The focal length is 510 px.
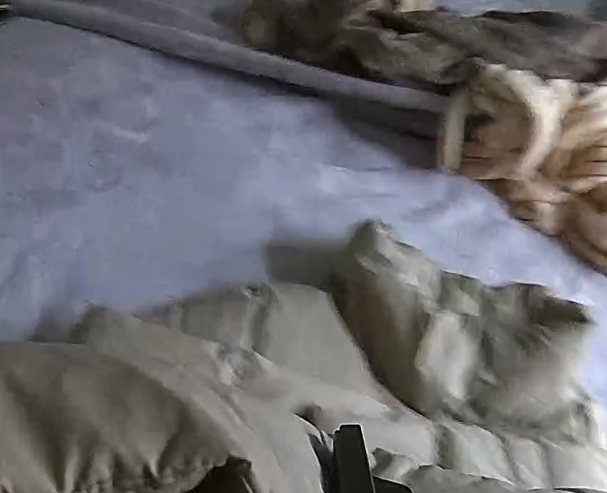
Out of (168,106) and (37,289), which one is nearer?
(37,289)

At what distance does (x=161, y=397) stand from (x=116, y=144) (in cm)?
40.9

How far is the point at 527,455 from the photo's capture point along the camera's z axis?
0.332 meters

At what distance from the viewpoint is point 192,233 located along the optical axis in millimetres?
414

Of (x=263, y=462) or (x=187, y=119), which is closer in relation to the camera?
(x=263, y=462)

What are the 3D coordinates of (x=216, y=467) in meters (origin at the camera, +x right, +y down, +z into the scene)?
(-0.013, 0.033, 0.072)

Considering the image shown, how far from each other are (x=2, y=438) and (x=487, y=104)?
0.582 metres

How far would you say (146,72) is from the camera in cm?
53.2

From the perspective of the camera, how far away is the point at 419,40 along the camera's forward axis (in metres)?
0.541

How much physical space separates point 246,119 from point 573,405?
43.1 centimetres

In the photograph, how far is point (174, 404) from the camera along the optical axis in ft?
0.268

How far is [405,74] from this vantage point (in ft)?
1.803

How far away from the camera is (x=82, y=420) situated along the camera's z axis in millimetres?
75

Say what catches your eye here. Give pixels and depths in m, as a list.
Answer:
- beige puffer jacket (99, 432): 0.072 m

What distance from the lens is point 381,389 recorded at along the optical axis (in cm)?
35.3

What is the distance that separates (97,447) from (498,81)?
57.6 cm

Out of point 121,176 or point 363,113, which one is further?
point 363,113

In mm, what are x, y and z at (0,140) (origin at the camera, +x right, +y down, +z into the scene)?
(-265, -100, 392)
